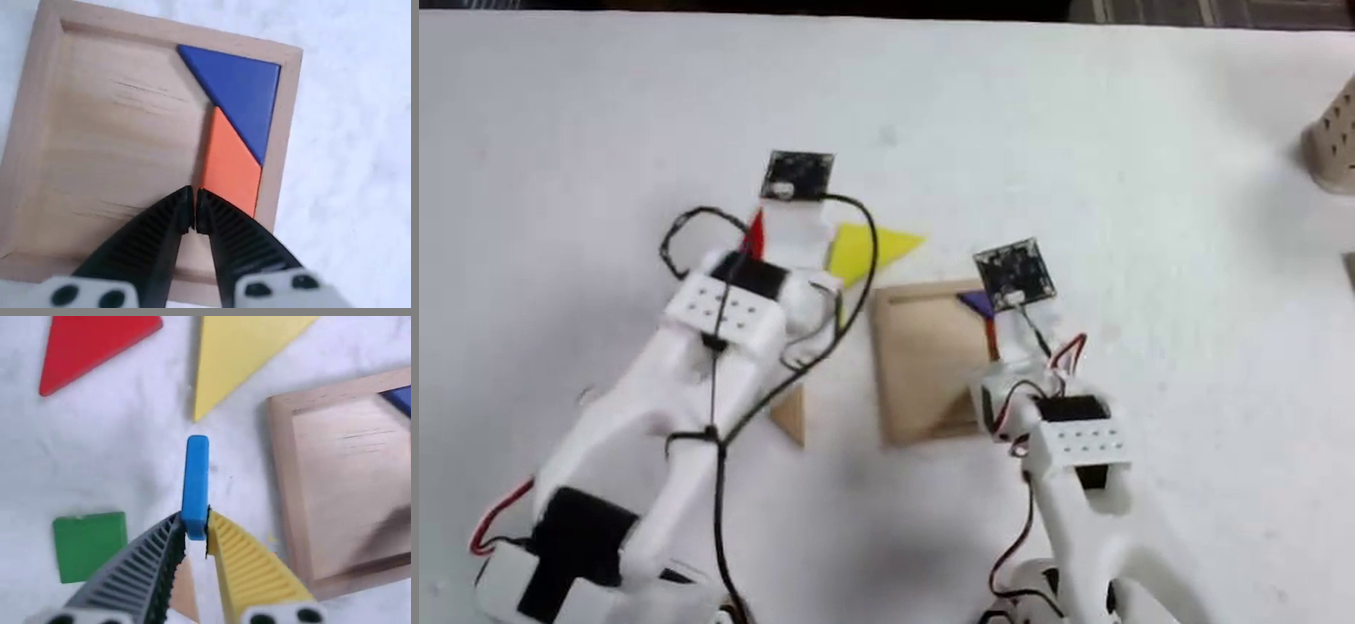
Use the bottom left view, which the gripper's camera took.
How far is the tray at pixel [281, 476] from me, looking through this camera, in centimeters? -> 15.7 centimeters.
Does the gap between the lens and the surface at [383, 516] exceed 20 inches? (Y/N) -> N.
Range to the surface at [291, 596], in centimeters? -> 8.2 centimeters.
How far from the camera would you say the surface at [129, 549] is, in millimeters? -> 100 millimeters.
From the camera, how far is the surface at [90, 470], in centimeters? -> 15.1 centimeters.
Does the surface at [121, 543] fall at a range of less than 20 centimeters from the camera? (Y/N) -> Y.
